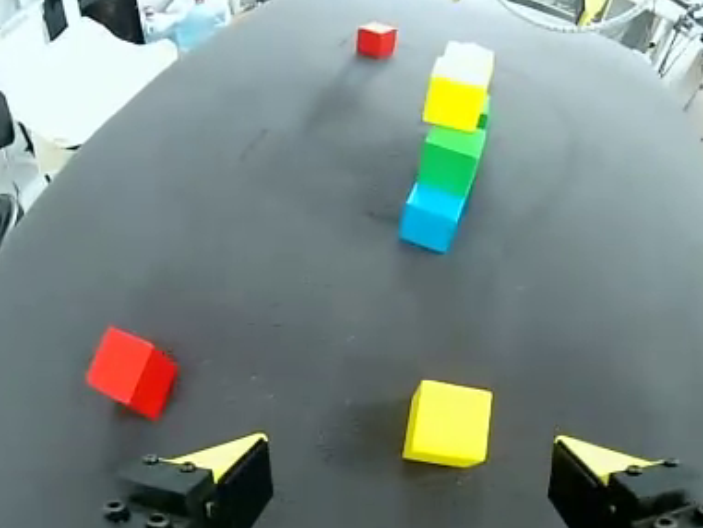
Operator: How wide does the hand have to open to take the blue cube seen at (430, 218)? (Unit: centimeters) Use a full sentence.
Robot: The breadth of the blue cube seen at (430, 218) is about 3.0 cm.
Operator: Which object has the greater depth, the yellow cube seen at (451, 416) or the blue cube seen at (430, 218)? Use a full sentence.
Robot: Of the yellow cube seen at (451, 416) and the blue cube seen at (430, 218), the one farther from the camera is the blue cube.
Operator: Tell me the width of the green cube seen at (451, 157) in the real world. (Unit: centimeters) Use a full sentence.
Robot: For the green cube seen at (451, 157), the width is 2.9 cm.
